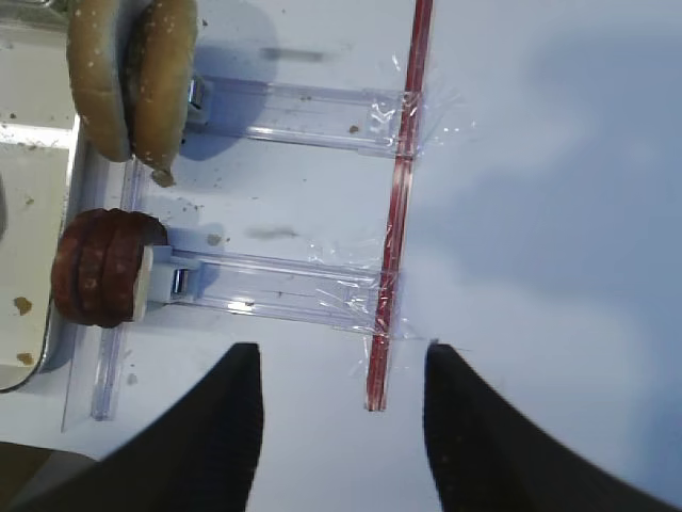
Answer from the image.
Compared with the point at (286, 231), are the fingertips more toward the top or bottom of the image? bottom
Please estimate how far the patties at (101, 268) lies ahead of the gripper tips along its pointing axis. ~13.9 cm
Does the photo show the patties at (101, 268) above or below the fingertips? above
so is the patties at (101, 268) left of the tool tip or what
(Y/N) Y
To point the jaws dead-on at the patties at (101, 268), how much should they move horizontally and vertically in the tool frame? left 12.2 cm and down 4.4 cm
